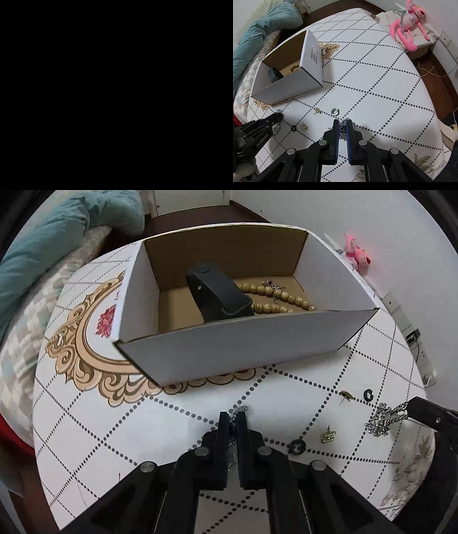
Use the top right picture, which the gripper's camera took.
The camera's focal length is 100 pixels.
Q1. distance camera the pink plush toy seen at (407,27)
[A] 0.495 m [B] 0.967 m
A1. A

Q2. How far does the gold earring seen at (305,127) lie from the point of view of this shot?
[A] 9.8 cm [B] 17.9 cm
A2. B

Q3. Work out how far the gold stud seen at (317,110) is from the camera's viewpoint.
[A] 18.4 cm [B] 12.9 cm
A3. A

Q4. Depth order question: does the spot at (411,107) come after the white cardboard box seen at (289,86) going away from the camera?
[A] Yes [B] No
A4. B

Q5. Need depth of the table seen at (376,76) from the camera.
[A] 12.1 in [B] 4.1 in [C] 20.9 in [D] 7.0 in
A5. D

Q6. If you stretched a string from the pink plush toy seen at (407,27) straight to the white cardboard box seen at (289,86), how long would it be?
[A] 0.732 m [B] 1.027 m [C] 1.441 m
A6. A

